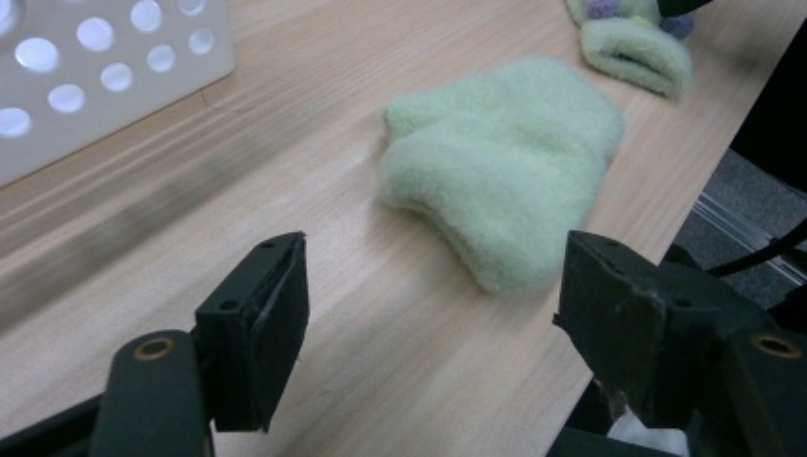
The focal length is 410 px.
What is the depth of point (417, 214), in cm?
15.2
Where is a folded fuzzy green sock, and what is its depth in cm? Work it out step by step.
Position in the image: (505, 162)
Edges: (387, 109), (589, 208)
Apparent span = √((589 − 387)² + (208 − 109)²) = 225 px
Real span ≈ 8.5 cm
Distance = focal length × real span ÷ apparent span = 410 × 8.5 ÷ 225 = 15.5 cm
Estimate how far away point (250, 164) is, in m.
0.148
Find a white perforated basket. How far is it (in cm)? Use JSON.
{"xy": [105, 86], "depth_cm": 12.6}
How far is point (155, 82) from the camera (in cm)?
13.8
